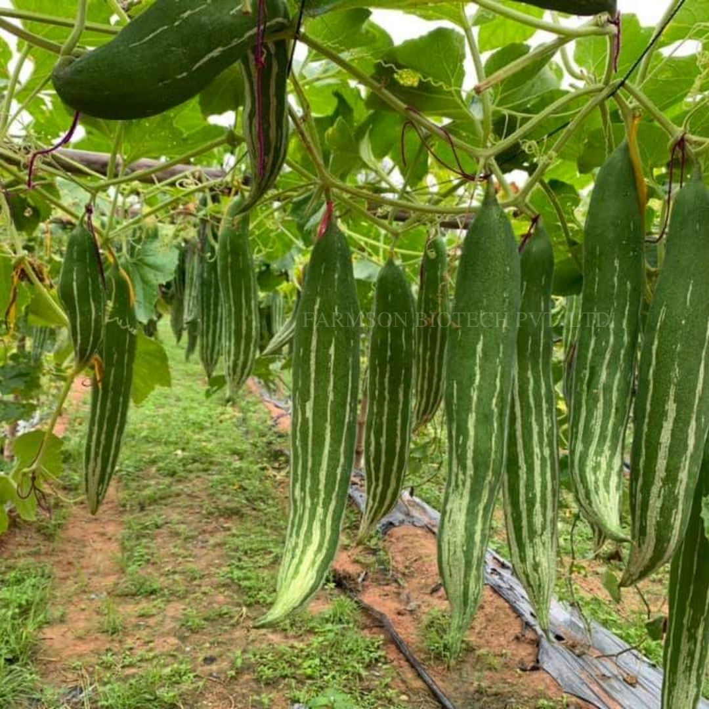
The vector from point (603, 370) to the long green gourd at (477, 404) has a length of 12.8 cm.
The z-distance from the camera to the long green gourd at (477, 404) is 98.0 cm.
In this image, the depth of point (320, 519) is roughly 104.1 cm.
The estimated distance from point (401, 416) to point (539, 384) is 20.4 cm.
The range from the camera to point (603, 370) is 101.1 cm.
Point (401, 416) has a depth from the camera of 122.1 cm.
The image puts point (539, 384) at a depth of 106.8 cm.
